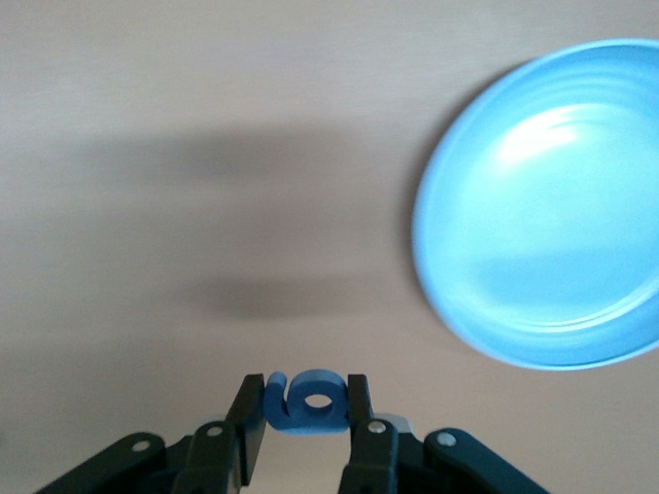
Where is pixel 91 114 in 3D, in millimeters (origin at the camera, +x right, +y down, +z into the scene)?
(-151, -84, 247)

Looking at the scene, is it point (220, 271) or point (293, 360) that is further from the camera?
point (293, 360)

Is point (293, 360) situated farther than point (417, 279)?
Yes

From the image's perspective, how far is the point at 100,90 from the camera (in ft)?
0.795

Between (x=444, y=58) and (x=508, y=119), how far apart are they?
52mm

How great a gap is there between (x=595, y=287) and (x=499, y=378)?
0.093 m

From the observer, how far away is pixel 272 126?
24.6 cm

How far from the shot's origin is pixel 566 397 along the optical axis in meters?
0.299

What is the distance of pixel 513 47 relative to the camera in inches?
8.96

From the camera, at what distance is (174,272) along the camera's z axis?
27.9 cm

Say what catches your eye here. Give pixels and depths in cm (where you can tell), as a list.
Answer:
- blue letter (307,402)
- blue plate (546,212): 25.2 cm

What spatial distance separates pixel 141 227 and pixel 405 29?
0.209 meters

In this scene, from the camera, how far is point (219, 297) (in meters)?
0.284

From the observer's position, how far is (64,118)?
0.249m

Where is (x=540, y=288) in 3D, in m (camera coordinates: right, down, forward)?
(0.140, 0.027, 0.266)

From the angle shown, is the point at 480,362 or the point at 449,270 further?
the point at 480,362

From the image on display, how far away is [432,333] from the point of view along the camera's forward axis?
28.7 cm

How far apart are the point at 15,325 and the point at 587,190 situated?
41.1 cm
